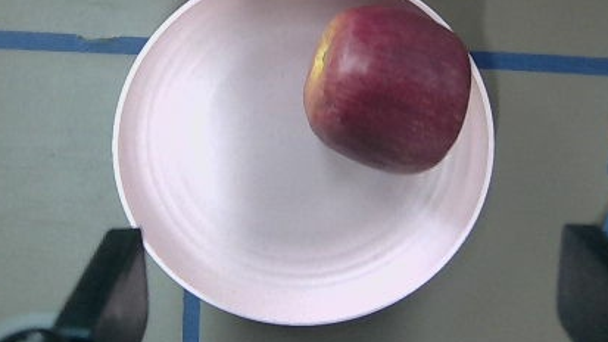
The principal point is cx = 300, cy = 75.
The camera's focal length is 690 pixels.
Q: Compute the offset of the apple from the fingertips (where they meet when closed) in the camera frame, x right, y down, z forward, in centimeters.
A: [2.6, -3.5, 13.7]
